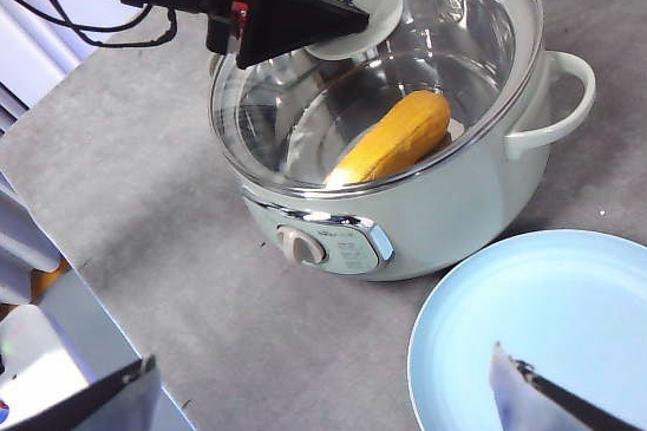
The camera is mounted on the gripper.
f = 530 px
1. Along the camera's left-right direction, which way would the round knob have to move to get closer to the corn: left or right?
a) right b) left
a
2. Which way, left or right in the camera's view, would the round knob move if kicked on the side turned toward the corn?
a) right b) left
b
